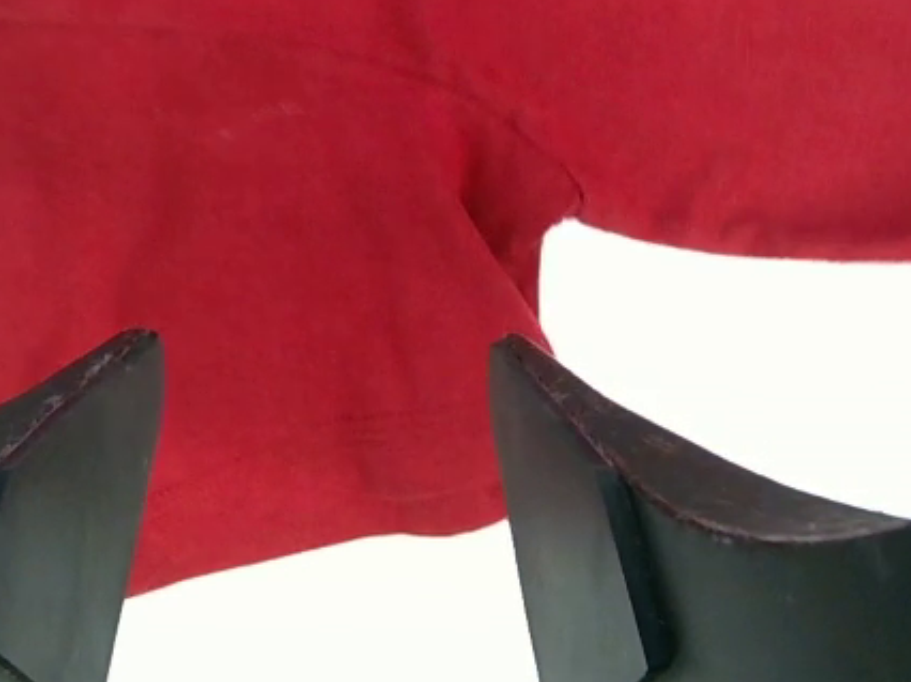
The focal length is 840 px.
Relative to the end effector, the red cloth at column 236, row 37 falls on the left.
From where the picture was taken, the red cloth is about 21.3 centimeters away.
